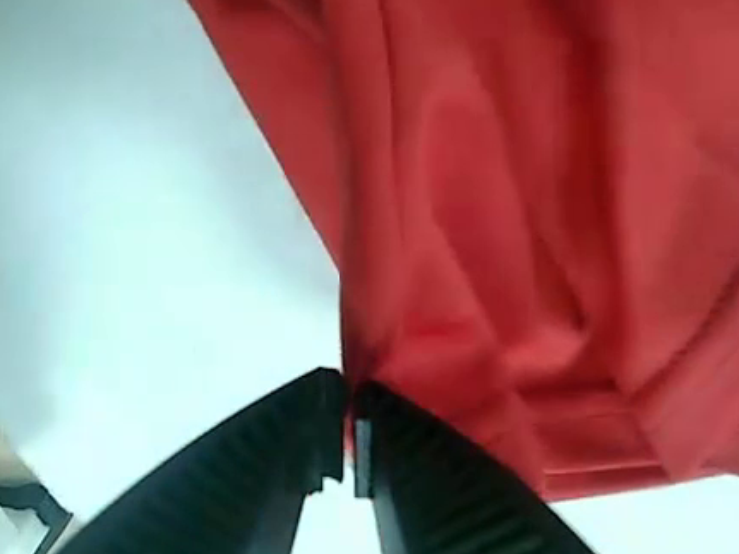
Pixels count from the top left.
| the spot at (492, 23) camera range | 14.7 cm |
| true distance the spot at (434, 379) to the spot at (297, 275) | 5.0 cm |
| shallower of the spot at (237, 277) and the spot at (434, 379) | the spot at (434, 379) |
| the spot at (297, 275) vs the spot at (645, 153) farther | the spot at (297, 275) |
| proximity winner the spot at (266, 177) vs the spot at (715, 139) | the spot at (715, 139) |
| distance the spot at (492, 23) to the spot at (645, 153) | 3.8 cm |
